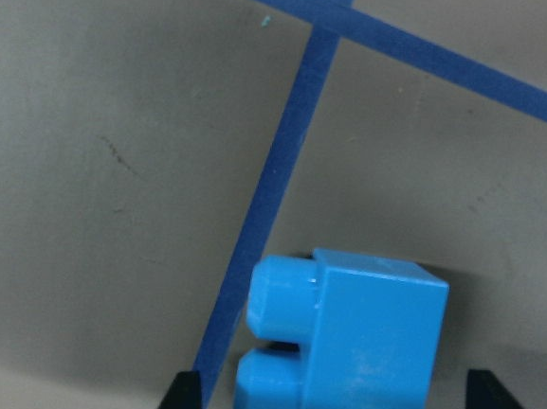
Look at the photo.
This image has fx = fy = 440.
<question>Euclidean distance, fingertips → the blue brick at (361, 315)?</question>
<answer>approximately 4.4 centimeters</answer>
